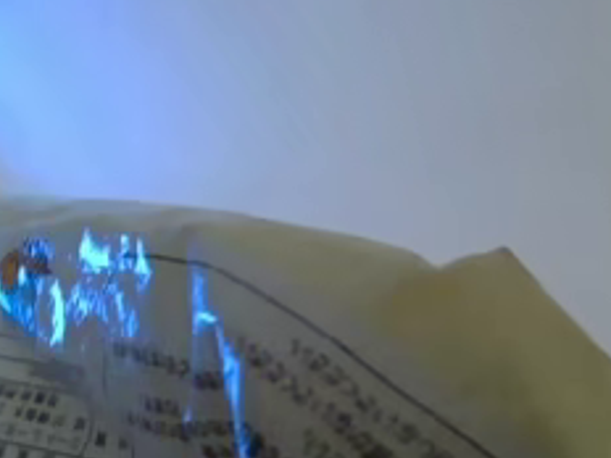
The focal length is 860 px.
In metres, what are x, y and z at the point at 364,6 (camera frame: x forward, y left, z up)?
(0.241, -0.017, 0.061)

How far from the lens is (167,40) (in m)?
0.258

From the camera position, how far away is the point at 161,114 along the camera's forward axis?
27.2 centimetres

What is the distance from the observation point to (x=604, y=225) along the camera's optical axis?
26.3 cm

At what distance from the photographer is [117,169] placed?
0.938ft

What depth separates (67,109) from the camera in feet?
0.909

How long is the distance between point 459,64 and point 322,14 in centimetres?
4.1

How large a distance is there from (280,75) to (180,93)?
0.032 metres

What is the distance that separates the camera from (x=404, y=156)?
10.39 inches

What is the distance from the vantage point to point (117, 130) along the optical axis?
27.8 cm

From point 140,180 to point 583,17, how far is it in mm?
146

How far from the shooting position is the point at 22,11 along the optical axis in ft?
0.859

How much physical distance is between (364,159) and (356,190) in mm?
12

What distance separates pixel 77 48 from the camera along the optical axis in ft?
0.868

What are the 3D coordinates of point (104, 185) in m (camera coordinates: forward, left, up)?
(0.290, 0.067, 0.014)

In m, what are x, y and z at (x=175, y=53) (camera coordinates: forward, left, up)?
(0.260, 0.038, 0.051)
